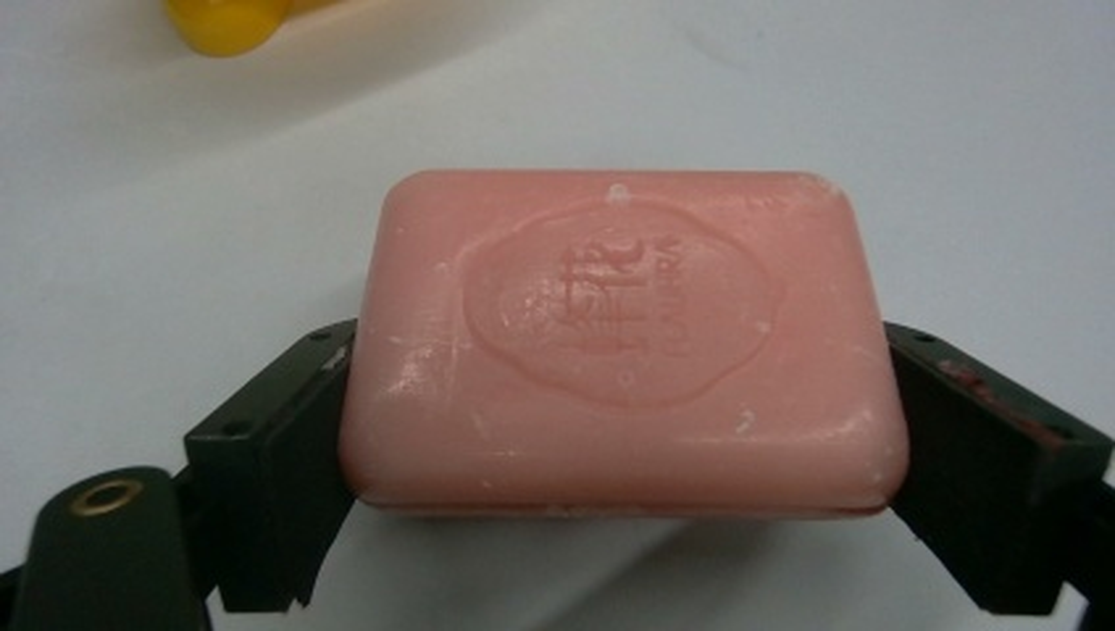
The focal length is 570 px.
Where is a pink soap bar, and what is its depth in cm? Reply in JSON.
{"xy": [621, 358], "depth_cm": 7.4}
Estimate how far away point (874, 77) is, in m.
0.159
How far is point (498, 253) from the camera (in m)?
0.081
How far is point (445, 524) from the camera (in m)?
0.105
